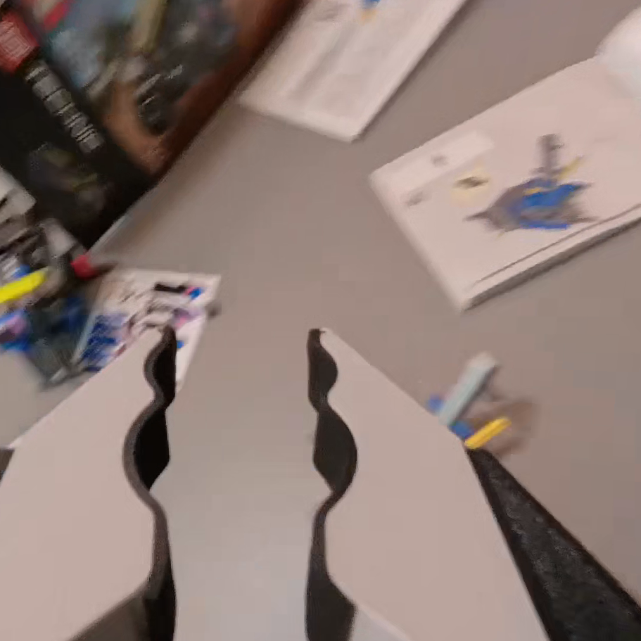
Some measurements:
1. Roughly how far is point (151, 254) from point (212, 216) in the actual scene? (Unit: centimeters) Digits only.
4.8
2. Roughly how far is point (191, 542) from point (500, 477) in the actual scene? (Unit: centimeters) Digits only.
21.6
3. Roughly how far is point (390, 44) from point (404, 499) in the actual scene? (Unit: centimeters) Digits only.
37.3
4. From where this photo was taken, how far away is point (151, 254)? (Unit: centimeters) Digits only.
37.4
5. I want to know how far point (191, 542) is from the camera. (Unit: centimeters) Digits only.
26.6
